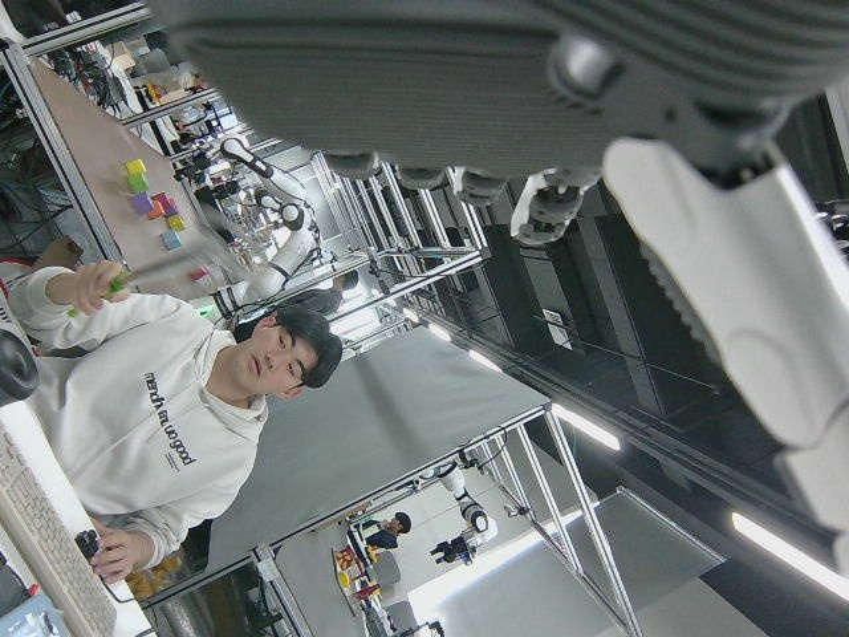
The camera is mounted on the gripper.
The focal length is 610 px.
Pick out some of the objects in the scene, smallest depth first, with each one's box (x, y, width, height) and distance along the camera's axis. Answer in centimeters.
black round object: [0, 329, 38, 77], 60.3 cm
white keyboard: [0, 422, 117, 215], 87.5 cm
purple block: [131, 192, 23, 23], 249.0 cm
green block: [127, 173, 22, 21], 255.8 cm

